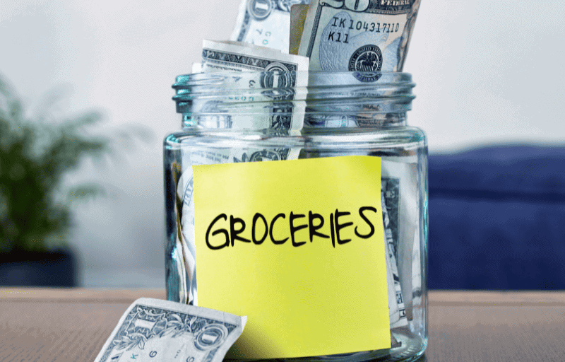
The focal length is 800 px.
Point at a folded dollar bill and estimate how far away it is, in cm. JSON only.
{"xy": [253, 88], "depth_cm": 31.5}
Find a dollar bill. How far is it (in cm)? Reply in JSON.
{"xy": [402, 219], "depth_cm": 33.6}
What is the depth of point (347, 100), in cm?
31.7
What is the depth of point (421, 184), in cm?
34.2
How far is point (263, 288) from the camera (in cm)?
31.5
